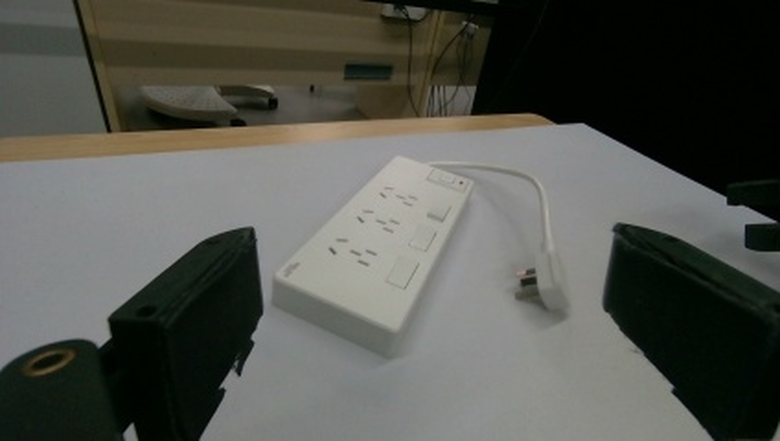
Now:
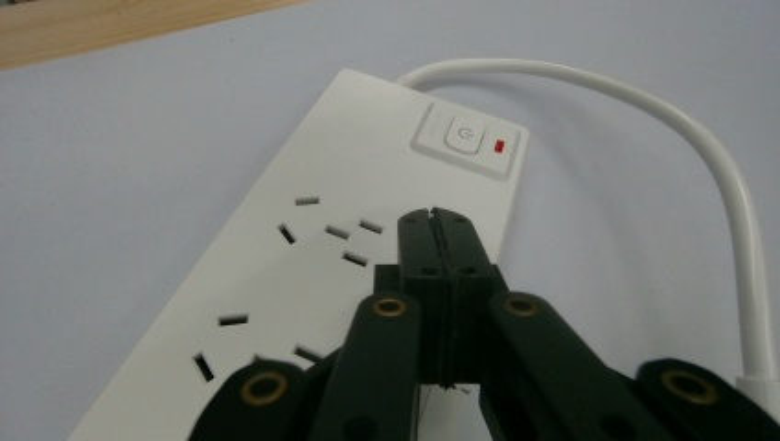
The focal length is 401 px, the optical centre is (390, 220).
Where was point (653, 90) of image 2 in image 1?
[537, 184]
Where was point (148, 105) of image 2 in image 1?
[308, 164]
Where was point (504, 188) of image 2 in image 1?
[462, 195]
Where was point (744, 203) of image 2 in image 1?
[544, 195]
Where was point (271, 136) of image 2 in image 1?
[362, 180]
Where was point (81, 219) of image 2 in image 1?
[290, 195]
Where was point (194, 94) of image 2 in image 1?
[327, 162]
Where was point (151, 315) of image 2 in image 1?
[323, 224]
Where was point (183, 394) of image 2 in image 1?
[355, 224]
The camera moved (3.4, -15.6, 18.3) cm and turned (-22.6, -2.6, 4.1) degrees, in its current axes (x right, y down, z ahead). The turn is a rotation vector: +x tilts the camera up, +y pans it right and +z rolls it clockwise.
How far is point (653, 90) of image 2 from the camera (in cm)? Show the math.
Same point in image 1: (537, 184)
Lens distortion: small
Corrected for the turn = (537, 184) rotated by (22.6, 2.6, -4.1) degrees = (570, -7)
Shift in y = -7 - 90 = -97 px
Pixels from centre = -7 - 220 = -227 px
Depth = (focal length * move down - pixels from centre * move ahead) / shift = (401 * (-15.6) - (-227) * 18.3) / (-97) = (-6255.6 - (-4154.1)) / (-97) = -2101.5 / (-97) = 21.7 cm
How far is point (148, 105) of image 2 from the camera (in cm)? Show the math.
Same point in image 1: (308, 164)
Lens distortion: small
Corrected for the turn = (308, 164) rotated by (22.6, 2.6, -4.1) degrees = (306, -8)
Shift in x = 306 - 148 = 158 px
Pixels from centre = 306 - 390 = -84 px
Depth = (focal length * move right - pixels from centre * move ahead) / shift = (401 * 3.4 - (-84) * 18.3) / 158 = (1363.4 - (-1537.2)) / 158 = 2900.6 / 158 = 18.4 cm
